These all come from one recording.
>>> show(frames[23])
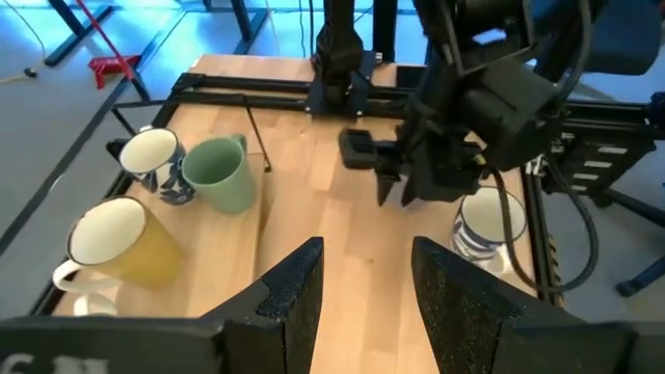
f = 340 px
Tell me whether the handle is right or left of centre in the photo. Left.
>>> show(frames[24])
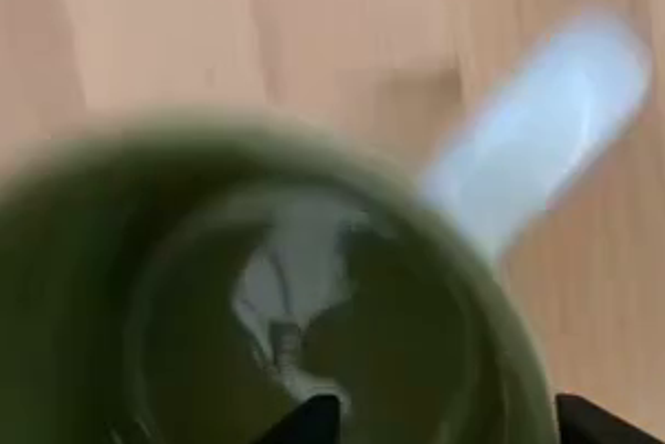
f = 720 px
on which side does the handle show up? Right.
